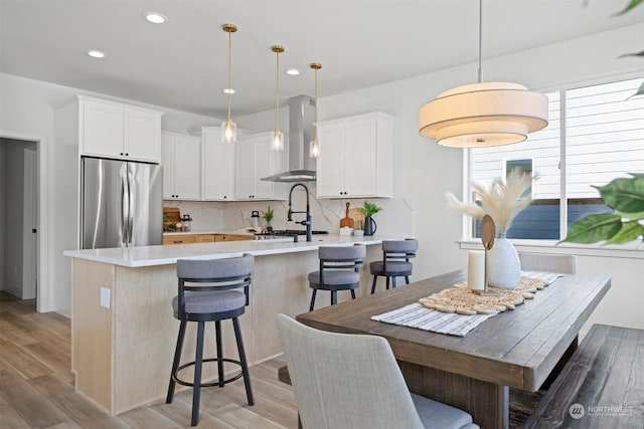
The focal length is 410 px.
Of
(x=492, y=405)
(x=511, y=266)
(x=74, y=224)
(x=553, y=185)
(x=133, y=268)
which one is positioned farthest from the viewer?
(x=74, y=224)

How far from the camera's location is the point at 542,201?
12.8 ft

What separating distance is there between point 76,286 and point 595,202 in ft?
14.0

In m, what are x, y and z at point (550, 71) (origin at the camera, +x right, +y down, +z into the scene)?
(2.10, -1.31, 3.77)

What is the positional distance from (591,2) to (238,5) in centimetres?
258

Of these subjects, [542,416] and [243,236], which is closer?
[542,416]

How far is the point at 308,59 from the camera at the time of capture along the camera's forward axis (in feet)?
13.5

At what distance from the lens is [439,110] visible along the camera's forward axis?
2037 millimetres

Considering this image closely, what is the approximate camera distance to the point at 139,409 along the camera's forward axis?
251cm

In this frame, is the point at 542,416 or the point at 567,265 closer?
the point at 542,416

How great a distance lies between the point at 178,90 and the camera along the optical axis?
5160mm

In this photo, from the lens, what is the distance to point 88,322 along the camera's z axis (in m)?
2.65

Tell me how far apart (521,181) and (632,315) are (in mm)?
2263

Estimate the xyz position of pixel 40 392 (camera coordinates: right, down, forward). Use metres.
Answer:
(-1.87, 1.18, 2.72)

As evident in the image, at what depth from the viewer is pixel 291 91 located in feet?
17.0

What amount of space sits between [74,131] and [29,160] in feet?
5.55

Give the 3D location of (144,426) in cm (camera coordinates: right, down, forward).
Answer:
(-100, 119, 231)

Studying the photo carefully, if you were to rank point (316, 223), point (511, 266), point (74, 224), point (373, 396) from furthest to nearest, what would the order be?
1. point (316, 223)
2. point (74, 224)
3. point (511, 266)
4. point (373, 396)

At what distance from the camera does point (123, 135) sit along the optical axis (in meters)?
4.83

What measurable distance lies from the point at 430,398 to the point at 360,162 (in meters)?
3.49

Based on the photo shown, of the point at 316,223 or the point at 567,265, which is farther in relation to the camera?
the point at 316,223

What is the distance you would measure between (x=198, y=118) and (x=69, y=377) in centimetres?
444

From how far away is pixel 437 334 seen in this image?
55.2 inches
